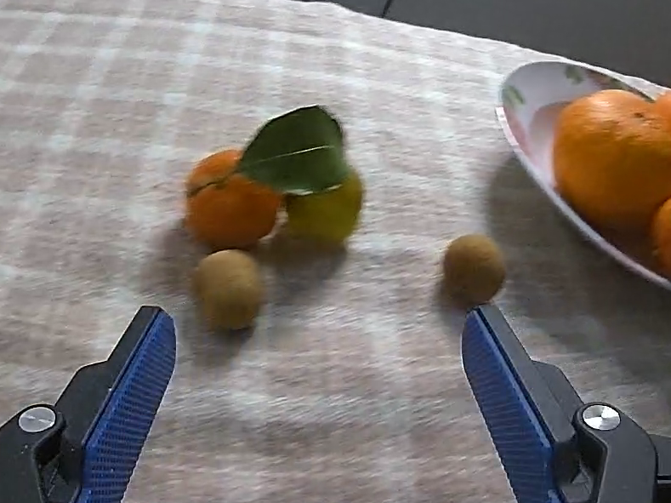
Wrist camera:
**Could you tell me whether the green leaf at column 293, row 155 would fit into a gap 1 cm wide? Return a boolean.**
False

